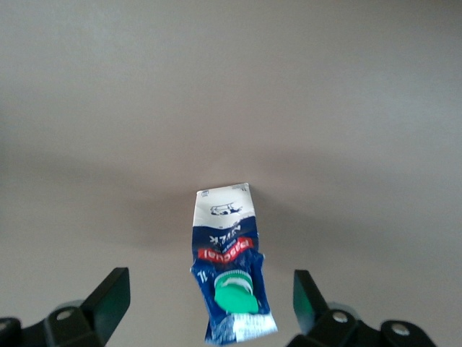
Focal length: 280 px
In this image, the depth of the green cap at (234, 298) is roughly 21.5 cm.
Measured across, the green cap at (234, 298) comes to 2.9 cm.
